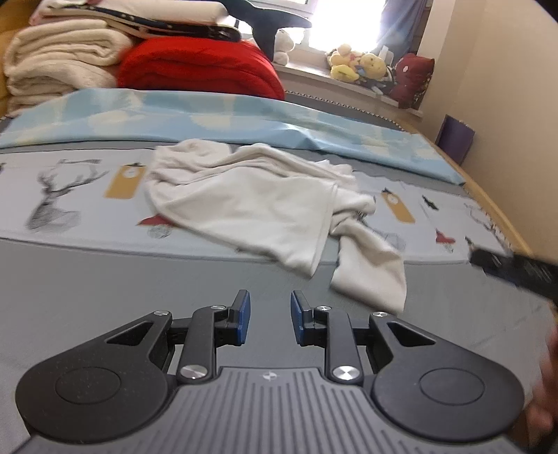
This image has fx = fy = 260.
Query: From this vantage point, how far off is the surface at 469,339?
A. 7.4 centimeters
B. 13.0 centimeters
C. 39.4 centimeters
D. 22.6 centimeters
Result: C.
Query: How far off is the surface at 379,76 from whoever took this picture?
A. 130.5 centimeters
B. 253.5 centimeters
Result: A.
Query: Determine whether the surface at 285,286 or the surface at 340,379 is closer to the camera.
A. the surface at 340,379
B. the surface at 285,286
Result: A.
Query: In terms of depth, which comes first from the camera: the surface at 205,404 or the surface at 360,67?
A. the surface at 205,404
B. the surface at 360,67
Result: A.
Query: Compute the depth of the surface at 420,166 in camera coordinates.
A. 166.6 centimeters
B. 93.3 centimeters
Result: B.
